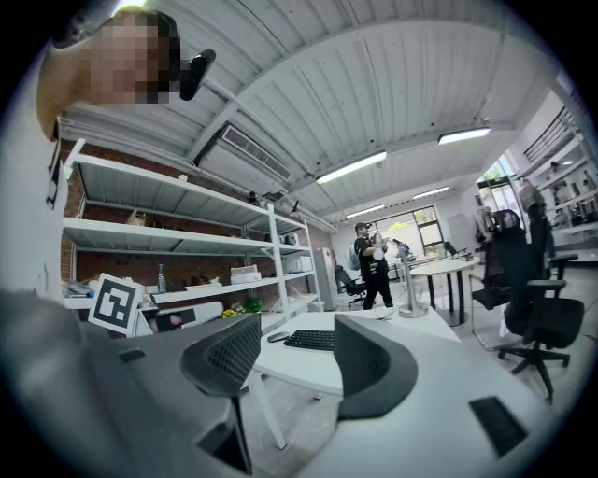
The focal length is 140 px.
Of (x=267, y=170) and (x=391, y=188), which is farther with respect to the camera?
(x=391, y=188)

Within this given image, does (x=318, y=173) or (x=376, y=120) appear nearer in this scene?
(x=376, y=120)

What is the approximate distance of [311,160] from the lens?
94.60 inches

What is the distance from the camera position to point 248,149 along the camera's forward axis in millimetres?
1617

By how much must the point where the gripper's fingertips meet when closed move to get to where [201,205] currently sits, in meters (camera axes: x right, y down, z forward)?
(-1.030, -0.445, 1.219)

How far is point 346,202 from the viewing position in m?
4.351

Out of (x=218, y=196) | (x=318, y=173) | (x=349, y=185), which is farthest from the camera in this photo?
(x=349, y=185)

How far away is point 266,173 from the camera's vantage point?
2.197 metres

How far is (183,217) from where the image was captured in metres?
1.425

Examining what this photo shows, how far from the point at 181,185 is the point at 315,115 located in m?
1.835

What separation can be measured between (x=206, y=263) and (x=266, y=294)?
1.148 meters

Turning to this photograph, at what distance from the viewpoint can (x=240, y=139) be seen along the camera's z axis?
1466mm

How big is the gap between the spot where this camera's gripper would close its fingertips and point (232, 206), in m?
1.632

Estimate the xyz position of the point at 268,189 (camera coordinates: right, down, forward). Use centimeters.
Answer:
(-54.8, -98.0, 252.9)

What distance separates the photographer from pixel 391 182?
338.1 centimetres

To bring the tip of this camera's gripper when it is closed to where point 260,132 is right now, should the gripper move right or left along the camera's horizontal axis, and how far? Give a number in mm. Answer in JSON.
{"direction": "left", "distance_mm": 526}

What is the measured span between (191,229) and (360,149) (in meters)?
3.015

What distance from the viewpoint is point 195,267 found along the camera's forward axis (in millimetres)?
1440

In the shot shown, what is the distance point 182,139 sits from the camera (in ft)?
4.481

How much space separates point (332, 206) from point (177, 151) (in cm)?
425.7

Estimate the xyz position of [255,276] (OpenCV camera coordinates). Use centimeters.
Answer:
(-43.1, 35.3, 138.8)

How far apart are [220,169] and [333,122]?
1.784 meters

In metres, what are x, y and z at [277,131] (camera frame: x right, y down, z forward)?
(-0.286, -1.597, 1.714)

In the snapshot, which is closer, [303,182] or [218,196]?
[218,196]

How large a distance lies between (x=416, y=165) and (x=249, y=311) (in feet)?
14.814

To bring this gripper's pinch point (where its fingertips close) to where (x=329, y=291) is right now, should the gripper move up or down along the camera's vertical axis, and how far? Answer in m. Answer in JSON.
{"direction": "down", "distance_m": 1.107}

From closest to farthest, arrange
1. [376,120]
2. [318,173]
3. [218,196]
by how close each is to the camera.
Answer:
[218,196] → [376,120] → [318,173]
